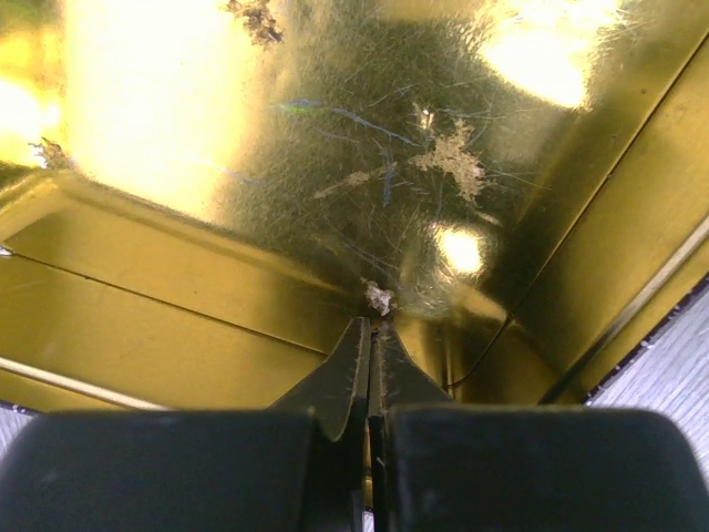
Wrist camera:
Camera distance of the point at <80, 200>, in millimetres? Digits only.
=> 149
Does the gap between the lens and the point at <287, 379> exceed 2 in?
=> yes
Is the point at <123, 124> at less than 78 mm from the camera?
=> no
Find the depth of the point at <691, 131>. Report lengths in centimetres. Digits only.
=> 9.8
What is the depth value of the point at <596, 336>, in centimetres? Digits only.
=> 10.4
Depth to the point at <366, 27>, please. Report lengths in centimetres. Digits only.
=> 11.3
